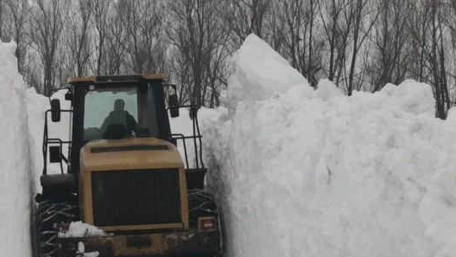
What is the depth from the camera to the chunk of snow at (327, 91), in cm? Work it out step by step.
Opposite edges: (314, 93), (343, 93)
True size across the view: about 36.0 cm
Size in the image = 343 - 314 = 29 px
Focal length: about 760 px
Distance from the camera = focal length * true size / size in the image = 760 * 36.0 / 29 = 943.4 cm
